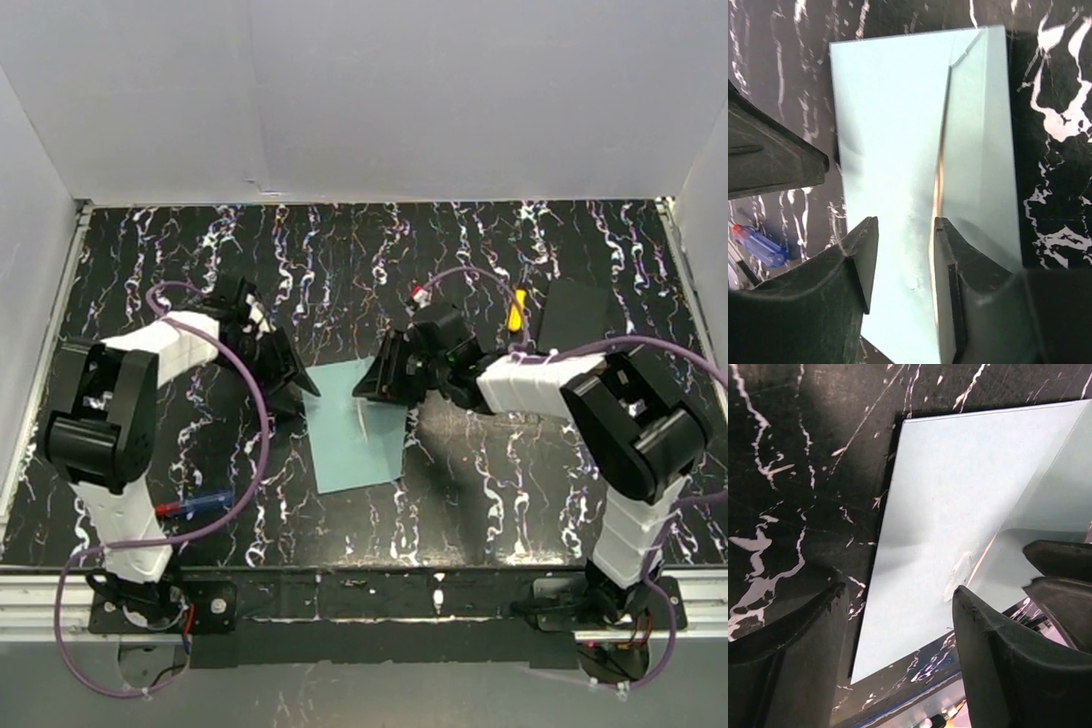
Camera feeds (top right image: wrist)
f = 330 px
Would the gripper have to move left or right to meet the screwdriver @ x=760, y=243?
left
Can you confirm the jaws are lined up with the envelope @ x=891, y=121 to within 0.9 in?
yes
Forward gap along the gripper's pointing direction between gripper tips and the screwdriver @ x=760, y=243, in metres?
0.103 m
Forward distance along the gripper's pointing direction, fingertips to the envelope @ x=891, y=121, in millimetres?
60 mm
